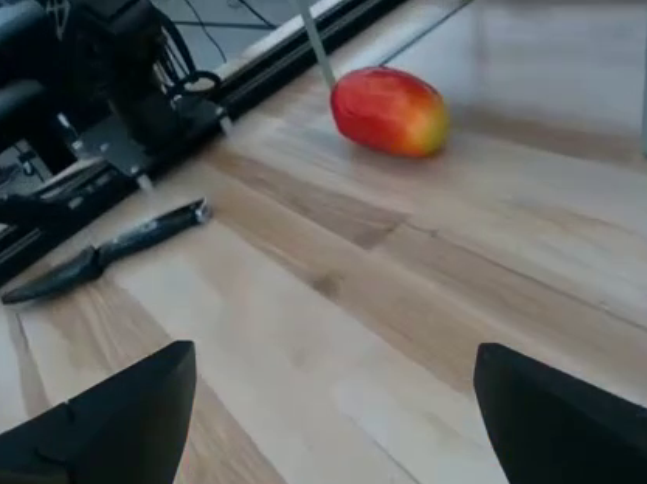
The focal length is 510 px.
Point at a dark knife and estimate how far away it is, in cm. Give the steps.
Location: (83, 269)
Edge pixels: (13, 303), (206, 203)
Size in pixels = sqrt((206 - 13)^2 + (303 - 203)^2) = 217 px
Actual size ≈ 18.8 cm
Depth = focal length * actual size / size in pixels = 510 * 18.8 / 217 = 44.2 cm
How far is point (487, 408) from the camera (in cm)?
10.0
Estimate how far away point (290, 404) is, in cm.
26.7
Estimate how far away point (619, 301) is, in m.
0.239
